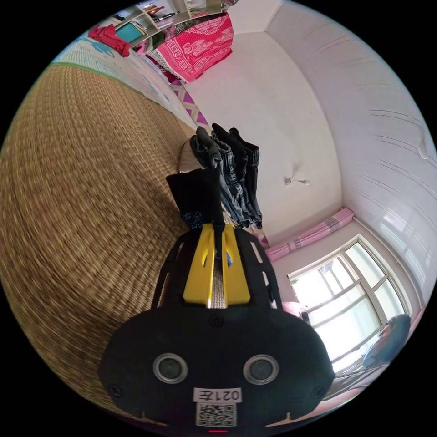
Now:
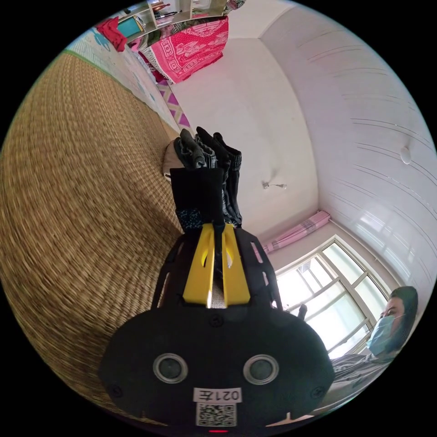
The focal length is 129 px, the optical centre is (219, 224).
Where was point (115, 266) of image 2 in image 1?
[124, 263]
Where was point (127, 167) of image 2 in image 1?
[140, 167]
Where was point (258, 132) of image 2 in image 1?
[277, 126]
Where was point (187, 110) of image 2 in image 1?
[203, 108]
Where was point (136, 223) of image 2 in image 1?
[149, 222]
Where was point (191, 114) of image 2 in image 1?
[208, 112]
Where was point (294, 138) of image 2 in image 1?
[314, 131]
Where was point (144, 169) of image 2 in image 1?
[158, 168]
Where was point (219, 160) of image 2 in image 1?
[236, 156]
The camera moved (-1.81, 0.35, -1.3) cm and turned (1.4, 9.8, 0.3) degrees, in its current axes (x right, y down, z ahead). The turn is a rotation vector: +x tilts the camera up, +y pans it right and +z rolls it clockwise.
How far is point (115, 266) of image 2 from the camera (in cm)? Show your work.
In image 1: (124, 263)
Lens distortion: too large to triangulate
Estimated depth ≈ 14.2 cm
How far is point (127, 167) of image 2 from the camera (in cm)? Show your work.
In image 1: (140, 167)
Lens distortion: too large to triangulate
Estimated depth ≈ 25.8 cm
